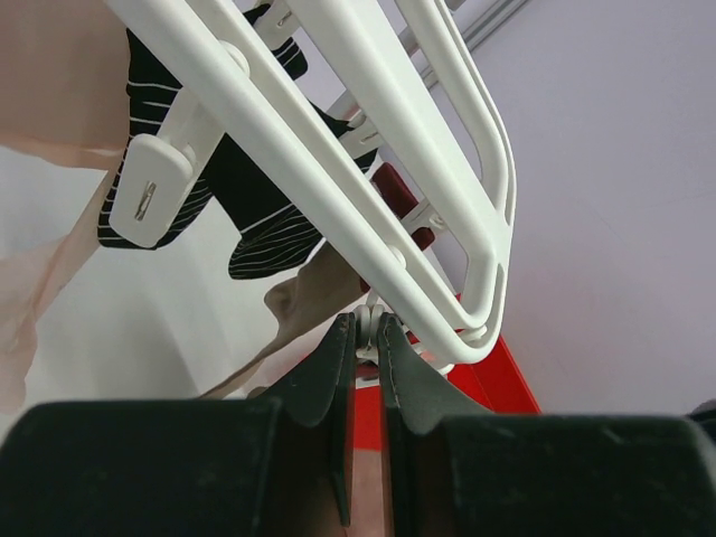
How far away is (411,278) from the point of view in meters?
0.136

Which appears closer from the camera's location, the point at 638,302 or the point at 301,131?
the point at 301,131

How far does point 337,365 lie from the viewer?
9.8 centimetres

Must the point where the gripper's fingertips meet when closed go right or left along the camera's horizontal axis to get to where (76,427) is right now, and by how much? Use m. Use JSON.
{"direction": "left", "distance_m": 0.023}

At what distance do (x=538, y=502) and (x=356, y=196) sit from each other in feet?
0.329

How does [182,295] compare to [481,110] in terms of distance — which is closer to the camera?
[481,110]

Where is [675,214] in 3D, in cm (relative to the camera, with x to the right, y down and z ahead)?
(48.6, -8.6, 67.4)

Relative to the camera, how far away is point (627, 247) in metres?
0.722

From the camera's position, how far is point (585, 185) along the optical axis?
742 millimetres

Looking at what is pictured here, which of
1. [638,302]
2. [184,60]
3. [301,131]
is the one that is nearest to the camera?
[184,60]

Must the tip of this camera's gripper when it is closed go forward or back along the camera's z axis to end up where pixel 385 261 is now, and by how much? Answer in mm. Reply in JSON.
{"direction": "back", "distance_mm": 24}

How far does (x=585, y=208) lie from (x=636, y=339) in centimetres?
23.9

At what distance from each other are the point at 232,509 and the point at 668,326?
84.4 centimetres

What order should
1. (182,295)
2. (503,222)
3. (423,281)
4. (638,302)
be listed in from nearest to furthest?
1. (423,281)
2. (503,222)
3. (182,295)
4. (638,302)

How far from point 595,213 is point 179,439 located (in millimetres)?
825

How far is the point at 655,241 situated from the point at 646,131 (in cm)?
17.4

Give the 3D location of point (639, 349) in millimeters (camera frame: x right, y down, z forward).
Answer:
(469, 137, 737)

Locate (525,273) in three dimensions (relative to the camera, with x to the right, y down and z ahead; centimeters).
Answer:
(30.8, 0.8, 83.1)

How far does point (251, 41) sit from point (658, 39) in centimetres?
77.8

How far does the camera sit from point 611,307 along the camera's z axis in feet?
2.467

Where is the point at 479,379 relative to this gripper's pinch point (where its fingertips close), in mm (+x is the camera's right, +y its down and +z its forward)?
(206, 179, 632)

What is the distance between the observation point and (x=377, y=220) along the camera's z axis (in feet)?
0.417

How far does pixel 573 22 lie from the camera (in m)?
0.710

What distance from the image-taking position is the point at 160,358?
43.1cm

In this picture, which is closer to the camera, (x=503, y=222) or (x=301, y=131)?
(x=301, y=131)

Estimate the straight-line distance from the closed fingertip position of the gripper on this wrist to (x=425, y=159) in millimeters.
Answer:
62

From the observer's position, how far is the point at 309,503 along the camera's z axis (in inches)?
2.49
